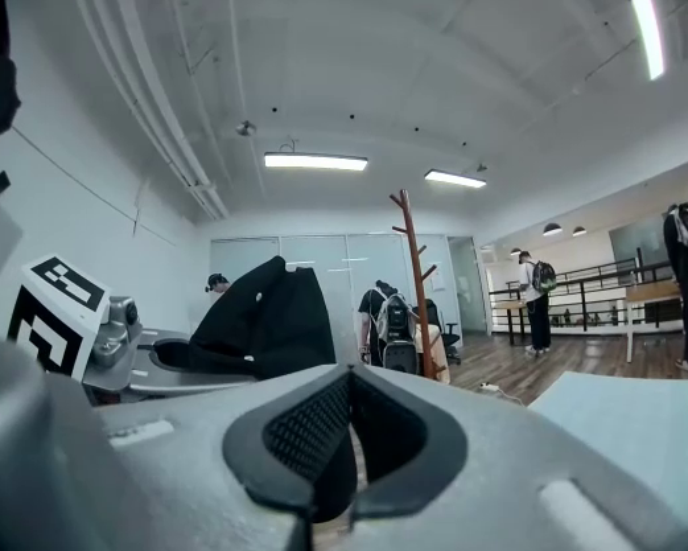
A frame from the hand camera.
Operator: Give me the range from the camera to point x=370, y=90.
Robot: ~6.1 feet.
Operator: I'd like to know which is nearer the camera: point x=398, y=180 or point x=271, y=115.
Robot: Point x=271, y=115.
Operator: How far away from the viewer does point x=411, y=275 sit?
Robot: ~11.2 feet.
